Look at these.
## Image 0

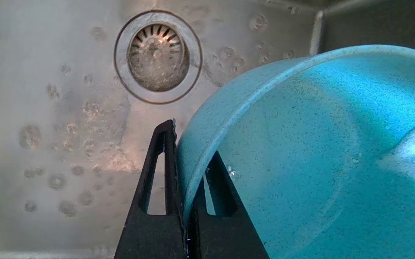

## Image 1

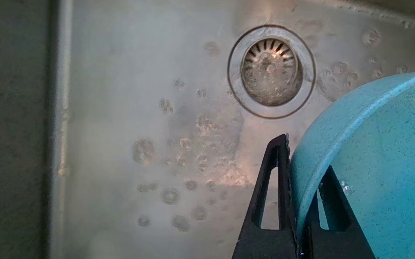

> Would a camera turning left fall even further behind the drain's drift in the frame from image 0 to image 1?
Yes.
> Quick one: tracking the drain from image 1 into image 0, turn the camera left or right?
Left.
